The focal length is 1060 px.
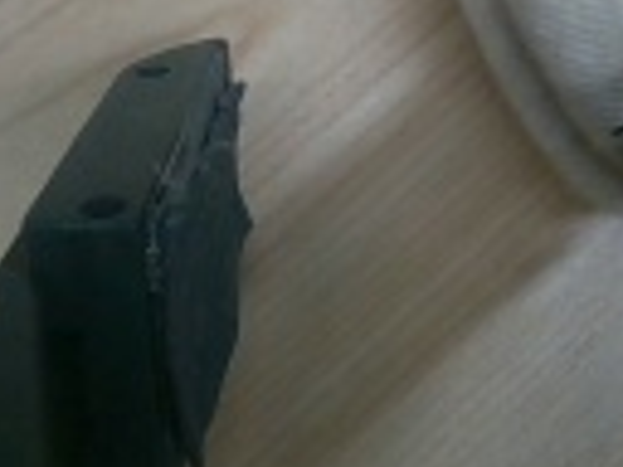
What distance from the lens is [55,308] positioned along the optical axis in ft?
0.248

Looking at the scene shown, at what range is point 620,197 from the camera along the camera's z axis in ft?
0.396

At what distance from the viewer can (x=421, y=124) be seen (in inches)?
4.61

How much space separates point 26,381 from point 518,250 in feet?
0.222

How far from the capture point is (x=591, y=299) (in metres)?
0.122

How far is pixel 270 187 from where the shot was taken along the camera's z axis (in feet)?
0.378

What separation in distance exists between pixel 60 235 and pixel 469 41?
0.196ft

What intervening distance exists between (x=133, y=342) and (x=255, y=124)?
0.043 meters

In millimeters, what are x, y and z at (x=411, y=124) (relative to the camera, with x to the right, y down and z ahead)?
(11, -12, 117)

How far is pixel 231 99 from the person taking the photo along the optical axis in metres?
0.102

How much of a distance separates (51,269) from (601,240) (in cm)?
7.0

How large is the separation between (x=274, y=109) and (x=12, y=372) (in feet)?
0.178

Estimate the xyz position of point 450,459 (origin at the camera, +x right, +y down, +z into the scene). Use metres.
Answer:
(0.016, 0.025, 0.121)

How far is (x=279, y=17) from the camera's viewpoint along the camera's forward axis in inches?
4.47

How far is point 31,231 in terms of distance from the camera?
2.92 inches

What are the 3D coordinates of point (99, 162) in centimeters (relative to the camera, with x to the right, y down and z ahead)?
(-1.6, -0.5, 8.1)

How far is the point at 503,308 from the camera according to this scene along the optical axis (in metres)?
0.120

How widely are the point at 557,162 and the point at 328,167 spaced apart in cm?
2.7
